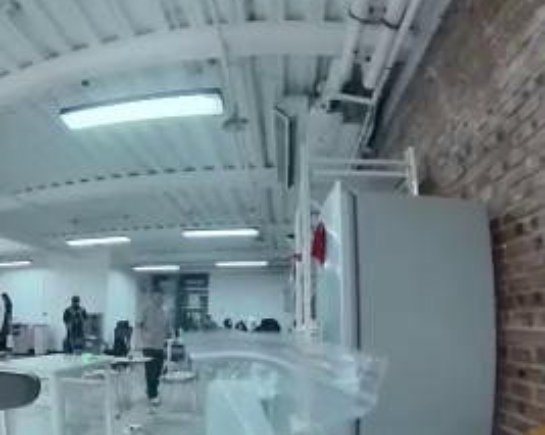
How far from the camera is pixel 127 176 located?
3.793 meters

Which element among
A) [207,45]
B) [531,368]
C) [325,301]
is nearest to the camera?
[531,368]

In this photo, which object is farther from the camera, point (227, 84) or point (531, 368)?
point (227, 84)

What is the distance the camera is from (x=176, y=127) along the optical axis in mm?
2992

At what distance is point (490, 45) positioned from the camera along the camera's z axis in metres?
1.032

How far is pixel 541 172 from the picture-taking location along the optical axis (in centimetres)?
78.4

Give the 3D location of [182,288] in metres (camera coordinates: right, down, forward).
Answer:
(-1.284, 0.978, 4.186)

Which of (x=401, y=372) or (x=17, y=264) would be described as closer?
(x=401, y=372)

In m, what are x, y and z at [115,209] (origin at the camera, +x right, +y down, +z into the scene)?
(-2.144, -0.179, 4.043)

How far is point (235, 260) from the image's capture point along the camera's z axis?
4.189 m

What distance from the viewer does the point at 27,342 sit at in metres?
3.691

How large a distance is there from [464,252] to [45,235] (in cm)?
509.0

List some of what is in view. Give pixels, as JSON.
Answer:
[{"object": "small clear plastic packet", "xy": [284, 368]}]

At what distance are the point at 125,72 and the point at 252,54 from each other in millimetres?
1019

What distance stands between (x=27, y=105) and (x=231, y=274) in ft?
10.240

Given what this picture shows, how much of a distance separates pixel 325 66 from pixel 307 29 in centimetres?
47.1

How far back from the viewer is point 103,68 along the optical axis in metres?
1.963

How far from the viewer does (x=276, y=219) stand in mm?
4393
